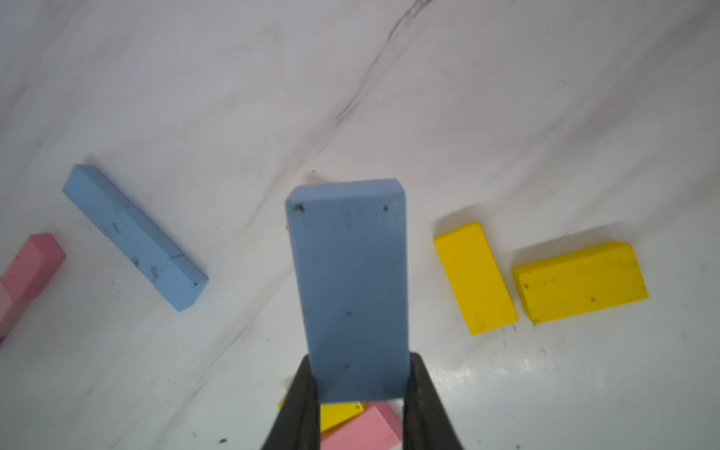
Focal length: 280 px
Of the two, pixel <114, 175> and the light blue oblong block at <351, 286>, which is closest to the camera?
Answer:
the light blue oblong block at <351, 286>
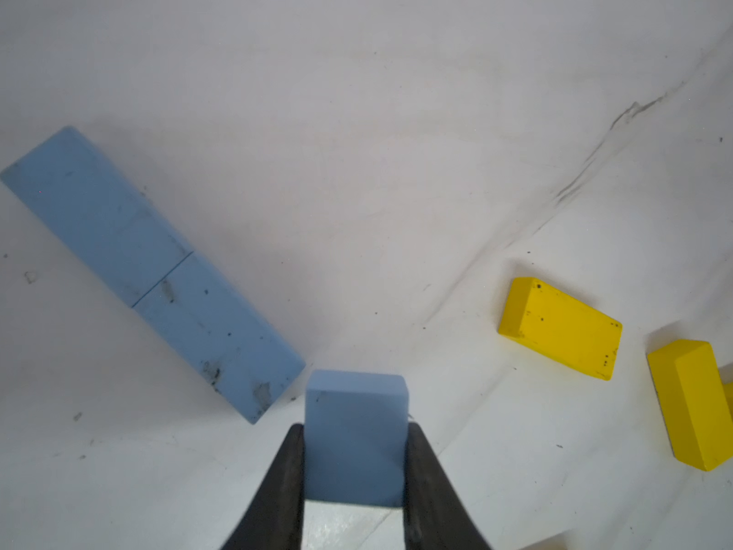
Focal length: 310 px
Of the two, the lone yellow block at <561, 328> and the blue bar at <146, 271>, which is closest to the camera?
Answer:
the blue bar
